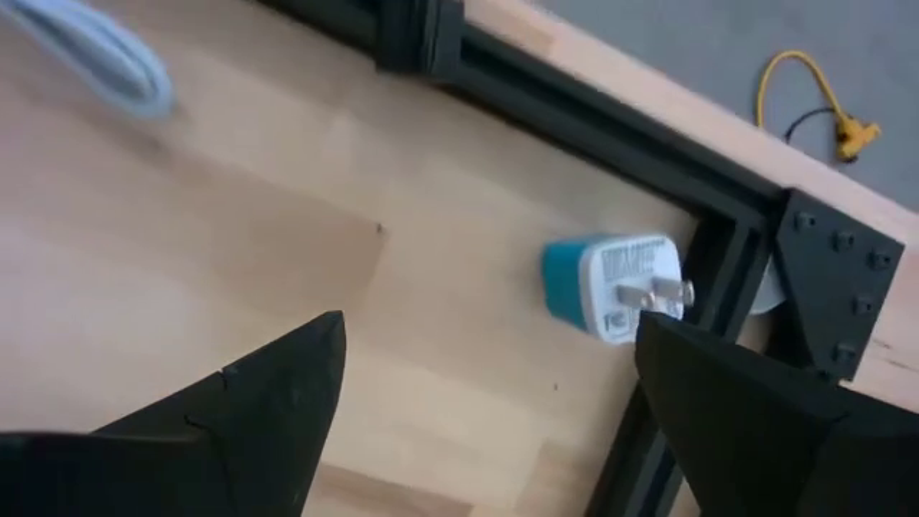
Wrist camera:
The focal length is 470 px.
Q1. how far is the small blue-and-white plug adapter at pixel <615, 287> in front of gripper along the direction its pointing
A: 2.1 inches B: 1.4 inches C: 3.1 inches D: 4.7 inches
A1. B

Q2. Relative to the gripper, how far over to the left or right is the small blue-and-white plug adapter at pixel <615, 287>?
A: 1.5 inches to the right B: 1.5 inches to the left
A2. A

